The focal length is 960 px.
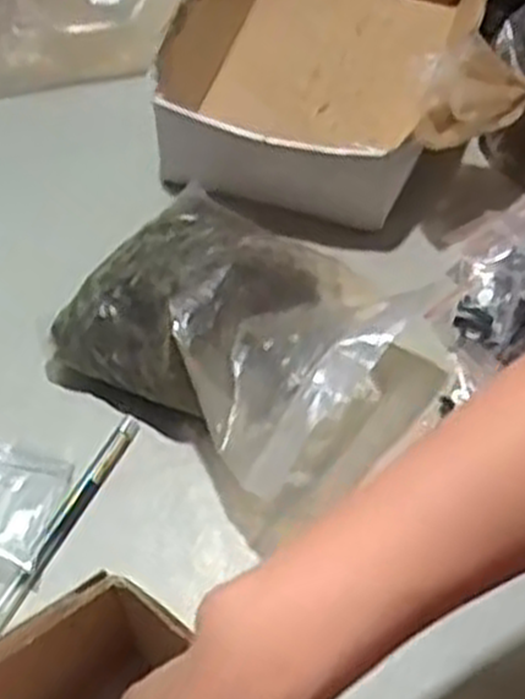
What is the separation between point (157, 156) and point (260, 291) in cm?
18.5

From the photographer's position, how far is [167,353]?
51.9cm

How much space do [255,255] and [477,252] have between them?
0.15 metres

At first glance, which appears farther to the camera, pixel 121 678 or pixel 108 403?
pixel 108 403

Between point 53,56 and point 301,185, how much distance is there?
0.769ft

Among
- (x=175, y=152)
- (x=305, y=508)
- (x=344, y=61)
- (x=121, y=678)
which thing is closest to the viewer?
(x=121, y=678)

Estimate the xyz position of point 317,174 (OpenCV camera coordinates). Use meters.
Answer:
(0.034, -0.108, 0.605)

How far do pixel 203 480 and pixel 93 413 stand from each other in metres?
0.08

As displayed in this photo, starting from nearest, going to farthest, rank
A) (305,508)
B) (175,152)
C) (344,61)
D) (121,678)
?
(121,678)
(305,508)
(175,152)
(344,61)

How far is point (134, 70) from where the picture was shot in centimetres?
72.9

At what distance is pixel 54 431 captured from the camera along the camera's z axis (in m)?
0.56

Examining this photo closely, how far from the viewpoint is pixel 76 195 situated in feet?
2.19

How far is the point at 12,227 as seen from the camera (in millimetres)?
651

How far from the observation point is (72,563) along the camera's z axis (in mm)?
509

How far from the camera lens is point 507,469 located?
0.33 metres

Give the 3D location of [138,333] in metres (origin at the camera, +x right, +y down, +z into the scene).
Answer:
(-0.068, -0.008, 0.526)

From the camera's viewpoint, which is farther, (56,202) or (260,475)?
(56,202)

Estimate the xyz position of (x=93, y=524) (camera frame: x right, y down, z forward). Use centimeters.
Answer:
(-9.3, 9.7, 52.0)

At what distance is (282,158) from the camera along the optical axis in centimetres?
60.0

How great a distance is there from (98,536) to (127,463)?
0.05 metres

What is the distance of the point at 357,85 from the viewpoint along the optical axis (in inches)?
27.91

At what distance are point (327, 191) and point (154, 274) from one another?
14.1 cm

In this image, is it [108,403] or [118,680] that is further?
[108,403]
